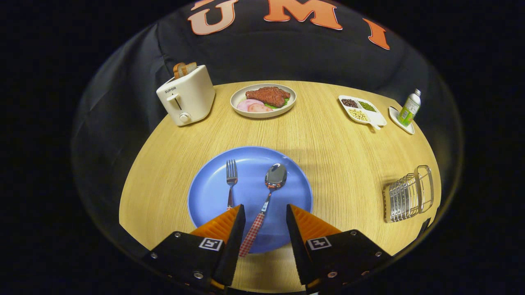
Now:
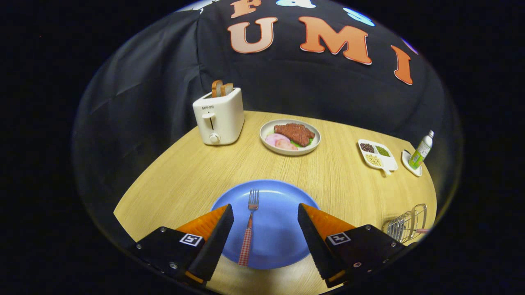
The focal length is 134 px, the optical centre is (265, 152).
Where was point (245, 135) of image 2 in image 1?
[217, 108]
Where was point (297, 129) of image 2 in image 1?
[270, 91]
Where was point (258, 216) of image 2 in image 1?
[238, 190]
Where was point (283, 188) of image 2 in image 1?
[261, 154]
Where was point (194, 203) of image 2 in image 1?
[176, 187]
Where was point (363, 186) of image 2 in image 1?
[351, 143]
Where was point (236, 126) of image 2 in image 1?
[205, 101]
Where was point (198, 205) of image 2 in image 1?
[181, 189]
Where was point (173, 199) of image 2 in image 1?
[158, 189]
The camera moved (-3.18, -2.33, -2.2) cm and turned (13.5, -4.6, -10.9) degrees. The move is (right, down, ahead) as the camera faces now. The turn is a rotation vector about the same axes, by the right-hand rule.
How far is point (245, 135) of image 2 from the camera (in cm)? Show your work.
Match in image 1: (217, 108)
Lens distortion: too large to triangulate
Estimated depth ≈ 48.0 cm
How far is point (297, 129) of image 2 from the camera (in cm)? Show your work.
Match in image 1: (270, 91)
Lens distortion: too large to triangulate
Estimated depth ≈ 44.6 cm
